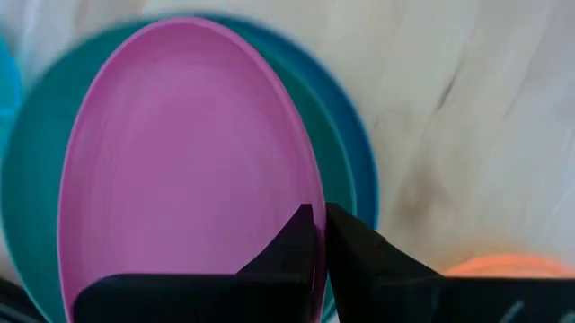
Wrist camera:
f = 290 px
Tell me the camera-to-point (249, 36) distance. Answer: About 0.200 meters.
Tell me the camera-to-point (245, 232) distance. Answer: About 0.127 meters.
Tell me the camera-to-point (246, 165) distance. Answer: About 0.130 meters.
